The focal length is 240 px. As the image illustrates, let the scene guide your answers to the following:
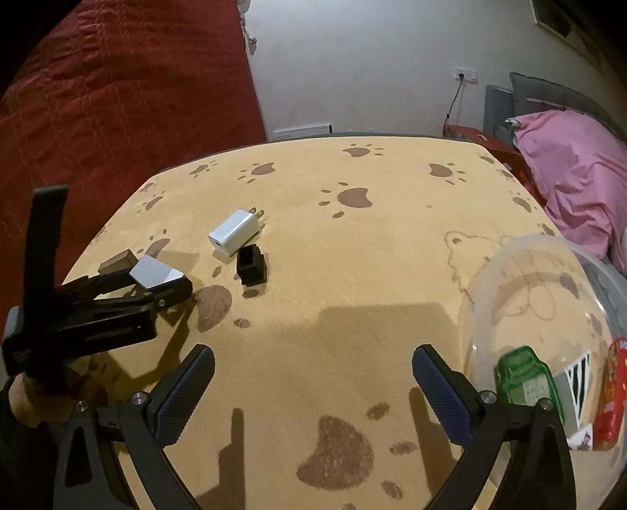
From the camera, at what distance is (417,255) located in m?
0.186

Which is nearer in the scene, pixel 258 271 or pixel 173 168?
pixel 258 271

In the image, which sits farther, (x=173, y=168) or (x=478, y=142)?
(x=478, y=142)

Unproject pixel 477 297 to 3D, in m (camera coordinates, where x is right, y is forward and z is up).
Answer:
(0.121, 0.151, -0.016)

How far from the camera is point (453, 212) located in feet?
0.712

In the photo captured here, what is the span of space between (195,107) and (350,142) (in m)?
0.720

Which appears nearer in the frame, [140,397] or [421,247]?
[140,397]

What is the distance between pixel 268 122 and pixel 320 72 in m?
0.502

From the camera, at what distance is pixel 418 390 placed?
12.0cm

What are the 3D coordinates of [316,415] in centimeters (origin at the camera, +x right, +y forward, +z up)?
(0.1, 12.1, -7.8)

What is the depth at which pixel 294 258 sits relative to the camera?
203 millimetres

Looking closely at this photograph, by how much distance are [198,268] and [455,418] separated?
227 millimetres

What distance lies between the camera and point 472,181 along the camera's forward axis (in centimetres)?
25.4

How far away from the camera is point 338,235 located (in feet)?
0.702

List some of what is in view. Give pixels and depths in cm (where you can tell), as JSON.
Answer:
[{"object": "red tube", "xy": [609, 396]}, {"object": "charger", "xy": [235, 234], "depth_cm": 21.0}, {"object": "clear plastic bowl", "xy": [521, 267]}, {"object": "white block", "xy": [155, 271], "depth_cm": 19.1}, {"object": "striped box", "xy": [578, 373]}, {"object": "green bottle", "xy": [523, 379]}]

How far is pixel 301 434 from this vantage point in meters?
0.114

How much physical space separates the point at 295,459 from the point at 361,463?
3.6 cm

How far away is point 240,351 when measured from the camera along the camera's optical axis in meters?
0.154
